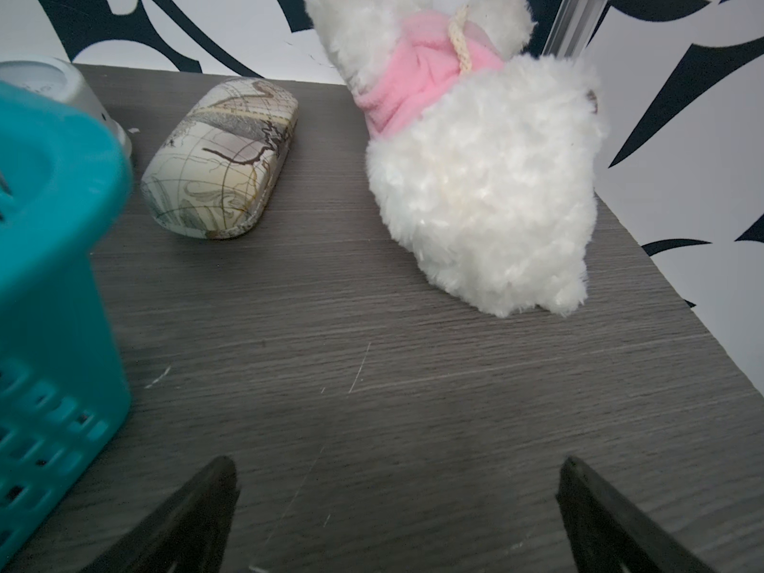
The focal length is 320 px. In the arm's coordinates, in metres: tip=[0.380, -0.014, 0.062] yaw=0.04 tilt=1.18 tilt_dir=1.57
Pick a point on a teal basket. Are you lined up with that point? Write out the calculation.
Teal basket: pixel (47, 165)
Where the gripper would land if it went straight down: (396, 503)
Gap right in the picture ≈ -0.094 m
Gap up in the picture ≈ 0.046 m
Picture right, in the arm's axes = (cos(yaw), sin(yaw)) = (cos(0.04), sin(0.04)) = (0.999, 0.040)
Picture up, in the arm's axes = (-sin(yaw), cos(yaw)) = (-0.040, 0.999)
Move = gap right × picture right + gap up × picture up = -0.094 × (0.999, 0.040) + 0.046 × (-0.040, 0.999) = (-0.096, 0.042) m
Goal = tip + move = (0.380, -0.014) + (-0.096, 0.042) = (0.284, 0.028) m
Length of the move = √((-0.096)² + 0.042²) = 0.105 m
Lined up (within 0.02 m)? 0.105 ≥ 0.02, so no
